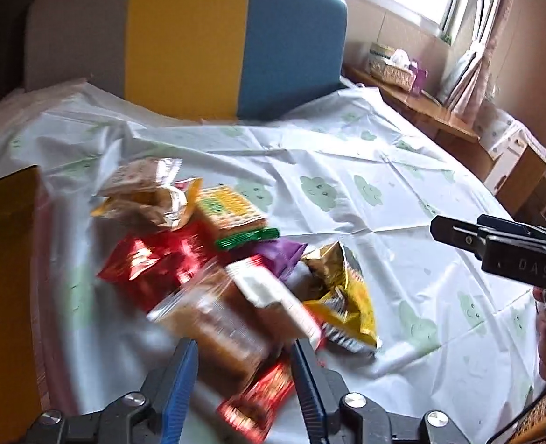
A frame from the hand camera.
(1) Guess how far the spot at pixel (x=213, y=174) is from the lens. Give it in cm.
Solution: 35 centimeters
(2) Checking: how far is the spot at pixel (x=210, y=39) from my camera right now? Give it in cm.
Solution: 77 centimeters
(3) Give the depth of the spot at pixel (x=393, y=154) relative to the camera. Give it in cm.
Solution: 55 centimeters
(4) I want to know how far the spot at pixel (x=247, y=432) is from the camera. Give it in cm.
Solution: 14 centimeters
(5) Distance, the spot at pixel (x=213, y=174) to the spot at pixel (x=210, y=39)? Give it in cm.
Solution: 69 centimeters
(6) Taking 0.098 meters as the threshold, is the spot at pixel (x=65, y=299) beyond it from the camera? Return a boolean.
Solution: True
